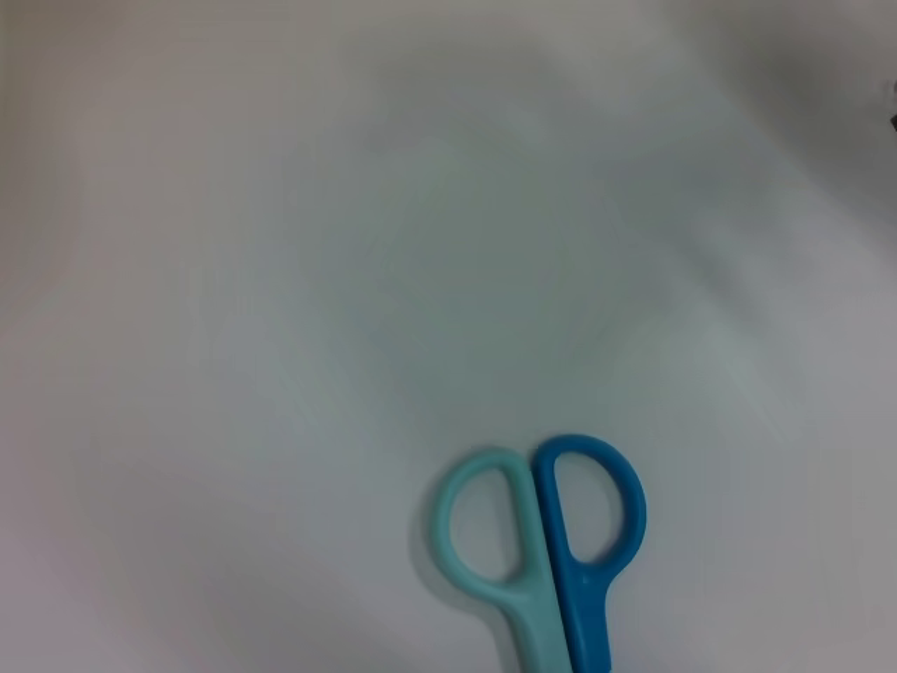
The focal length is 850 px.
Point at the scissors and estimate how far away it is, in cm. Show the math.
Pixel: (552, 603)
Endpoints: (433, 553), (635, 553)
Size in the image = 635 - 433 = 202 px
Real size ≈ 4.9 cm
Depth = focal length × real size / size in the image = 850 × 4.9 / 202 = 20.6 cm
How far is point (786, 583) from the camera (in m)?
0.217
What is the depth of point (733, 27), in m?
0.246
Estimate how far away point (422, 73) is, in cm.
22.3
